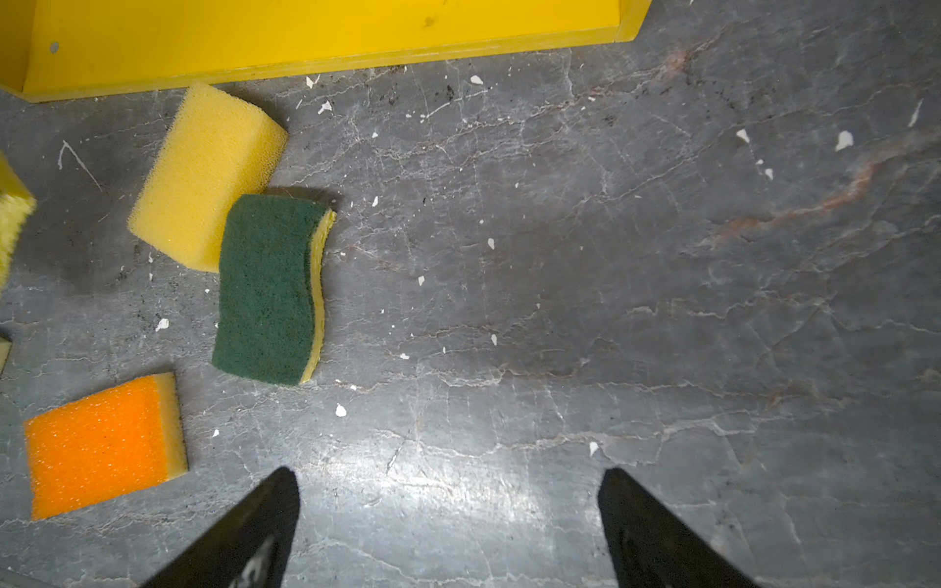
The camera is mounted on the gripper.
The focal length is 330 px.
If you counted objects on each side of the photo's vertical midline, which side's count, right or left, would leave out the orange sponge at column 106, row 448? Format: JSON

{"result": "right"}

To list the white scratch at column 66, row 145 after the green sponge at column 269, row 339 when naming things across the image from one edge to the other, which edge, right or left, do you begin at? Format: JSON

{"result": "right"}

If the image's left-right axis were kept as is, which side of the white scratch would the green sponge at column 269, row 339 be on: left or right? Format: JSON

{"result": "right"}

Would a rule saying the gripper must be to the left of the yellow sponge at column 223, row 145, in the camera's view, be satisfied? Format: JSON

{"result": "no"}

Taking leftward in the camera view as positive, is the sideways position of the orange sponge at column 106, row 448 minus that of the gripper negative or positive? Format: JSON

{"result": "positive"}

